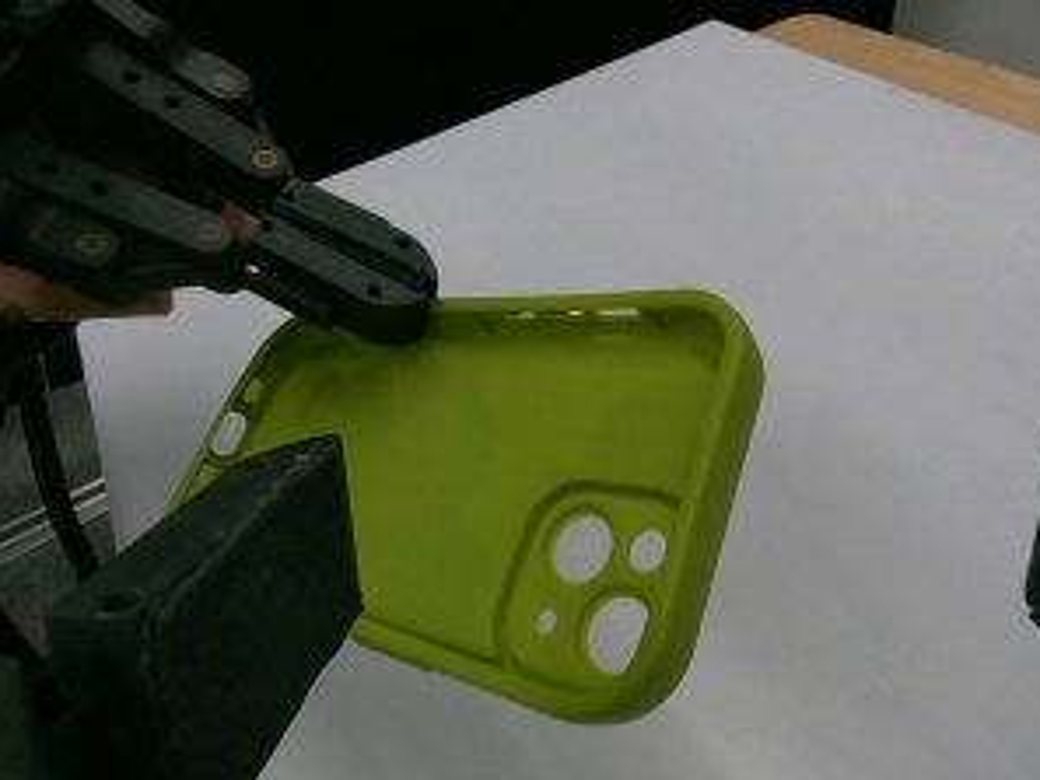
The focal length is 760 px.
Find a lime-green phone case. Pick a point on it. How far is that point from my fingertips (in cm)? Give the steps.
Where the fingertips would meet: at (685, 463), depth ≈ 11.2 cm
Lime-green phone case: at (541, 428), depth ≈ 15.2 cm
Ahead = object depth − fingertip depth = 15.2 − 11.2 = 4.0 cm
Right of the fingertips ≈ -2.6 cm
Down from the fingertips ≈ -0.5 cm
Straight-line distance = √(ahead² + right² + down²) = √(4.0² + (-2.6)² + (-0.5)²) = 4.8 cm
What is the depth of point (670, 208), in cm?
42.8
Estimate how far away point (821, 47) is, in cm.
58.5
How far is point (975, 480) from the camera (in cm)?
26.9
